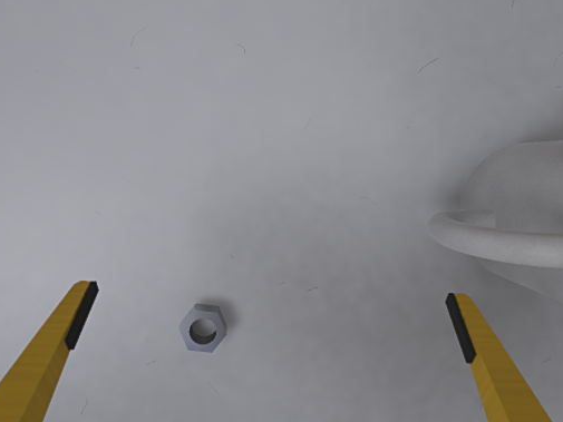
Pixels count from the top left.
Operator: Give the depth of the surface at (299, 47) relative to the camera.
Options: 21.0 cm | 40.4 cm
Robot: 21.0 cm
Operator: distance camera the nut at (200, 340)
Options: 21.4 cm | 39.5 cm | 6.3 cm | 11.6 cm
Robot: 21.4 cm
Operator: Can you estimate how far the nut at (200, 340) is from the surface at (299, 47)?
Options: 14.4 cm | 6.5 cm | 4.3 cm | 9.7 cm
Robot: 14.4 cm
